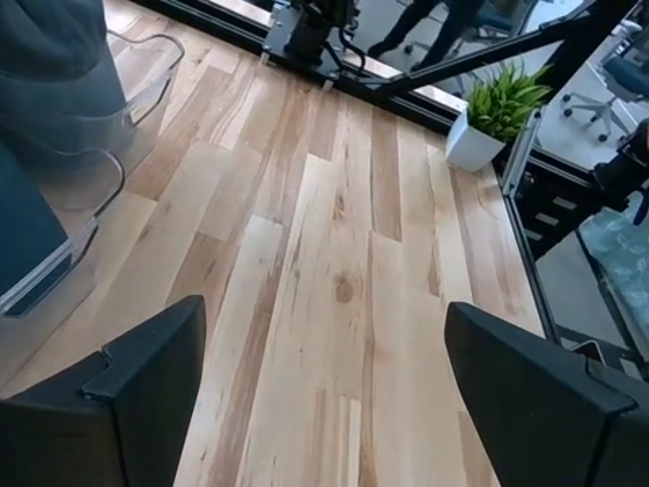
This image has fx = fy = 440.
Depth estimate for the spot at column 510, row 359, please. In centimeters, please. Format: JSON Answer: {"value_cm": 8.3}
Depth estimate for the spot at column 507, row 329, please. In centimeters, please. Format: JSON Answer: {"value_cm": 9.2}
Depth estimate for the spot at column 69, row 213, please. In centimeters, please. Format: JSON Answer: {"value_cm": 36.9}
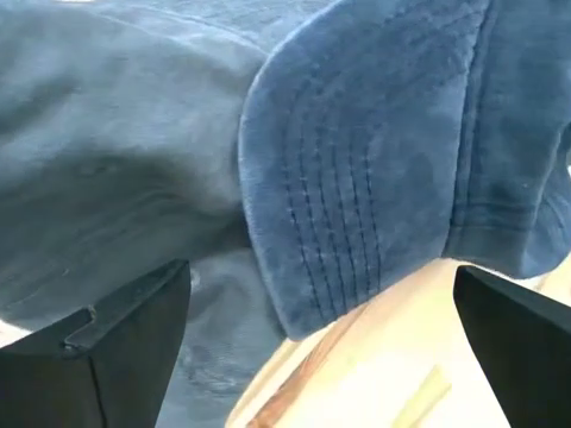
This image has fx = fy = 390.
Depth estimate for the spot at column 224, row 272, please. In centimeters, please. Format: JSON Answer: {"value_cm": 12.5}
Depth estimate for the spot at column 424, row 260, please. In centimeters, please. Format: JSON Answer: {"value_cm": 14.8}
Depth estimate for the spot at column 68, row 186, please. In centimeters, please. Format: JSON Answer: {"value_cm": 10.3}
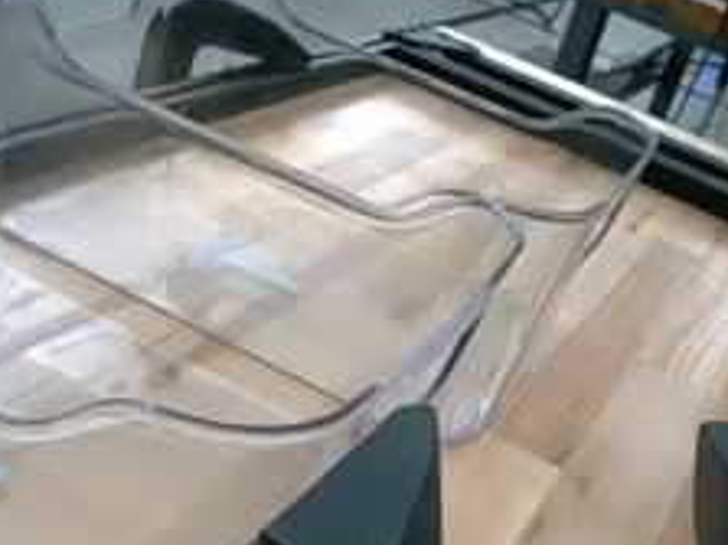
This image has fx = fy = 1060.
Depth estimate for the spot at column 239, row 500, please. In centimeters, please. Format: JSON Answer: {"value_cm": 35.5}
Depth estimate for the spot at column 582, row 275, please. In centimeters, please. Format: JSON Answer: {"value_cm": 58.0}
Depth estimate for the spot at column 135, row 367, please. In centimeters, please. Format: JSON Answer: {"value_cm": 40.5}
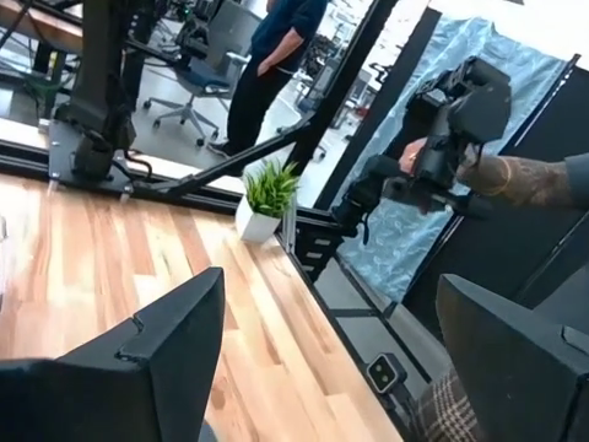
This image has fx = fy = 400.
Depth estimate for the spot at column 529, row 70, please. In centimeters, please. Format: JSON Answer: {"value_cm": 215.4}
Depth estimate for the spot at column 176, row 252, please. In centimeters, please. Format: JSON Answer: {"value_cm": 66.2}
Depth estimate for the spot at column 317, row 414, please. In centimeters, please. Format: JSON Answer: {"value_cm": 51.5}
